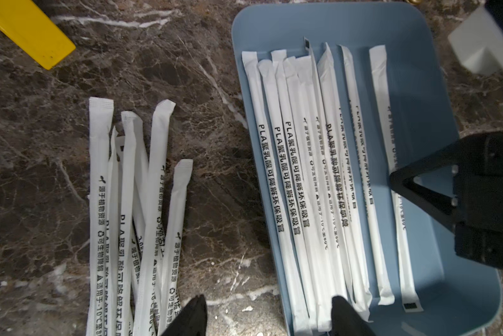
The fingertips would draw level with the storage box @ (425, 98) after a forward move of 158 mm.
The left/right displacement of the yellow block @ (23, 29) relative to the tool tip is 176 mm left.
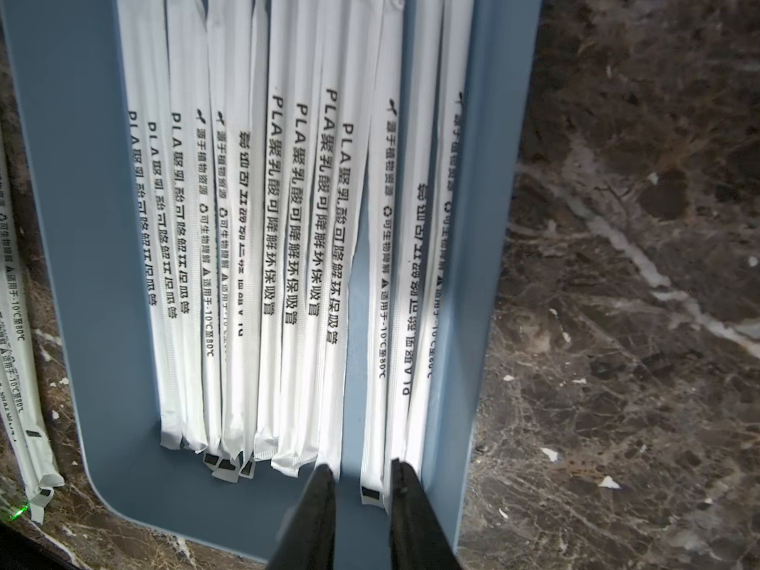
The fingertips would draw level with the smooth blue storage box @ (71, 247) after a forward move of 71 mm.
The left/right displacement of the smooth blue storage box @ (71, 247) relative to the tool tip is 129 mm left.
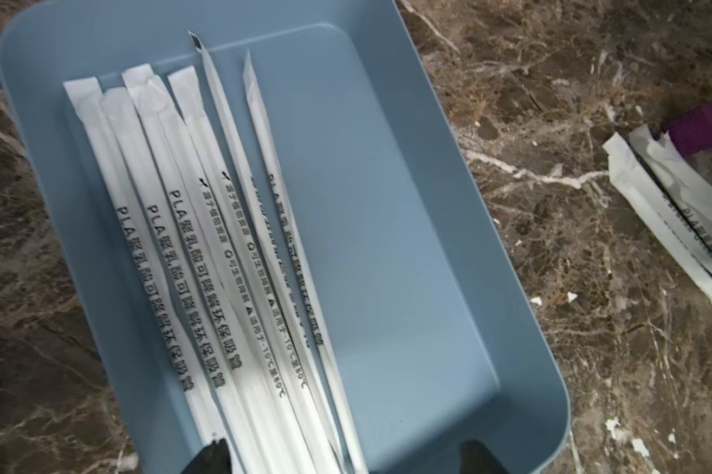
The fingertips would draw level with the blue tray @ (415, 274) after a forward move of 126 mm.
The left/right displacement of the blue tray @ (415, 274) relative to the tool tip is 47 mm right.
